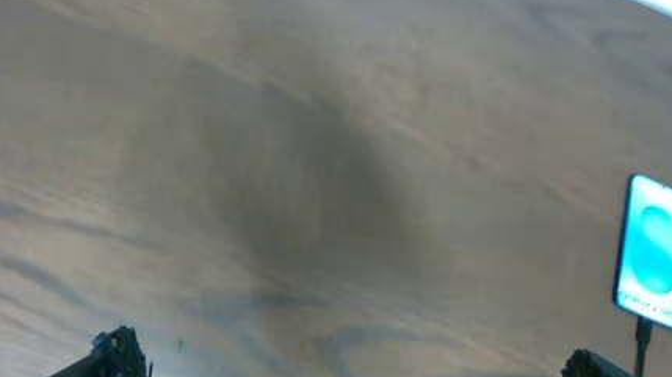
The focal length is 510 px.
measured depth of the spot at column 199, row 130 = 0.476 m
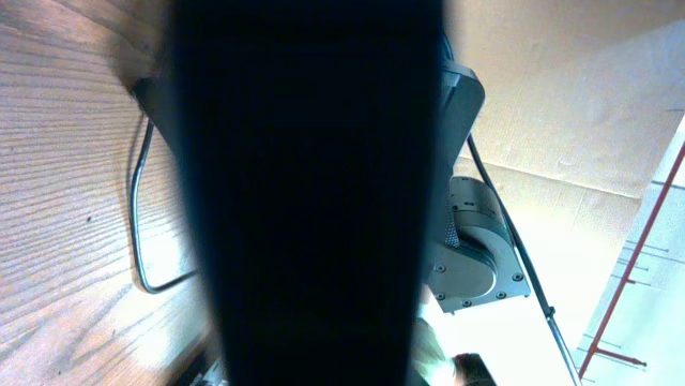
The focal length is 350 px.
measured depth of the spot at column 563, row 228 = 0.845 m
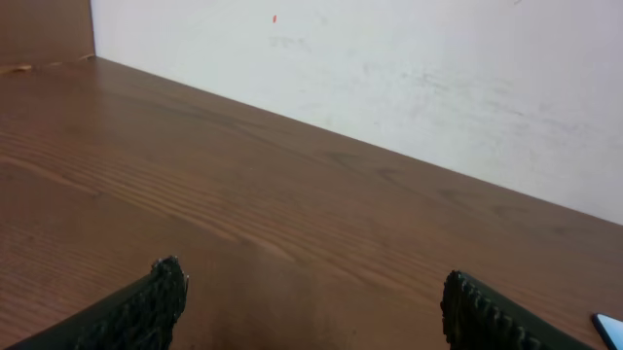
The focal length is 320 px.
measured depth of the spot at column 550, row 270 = 0.421 m
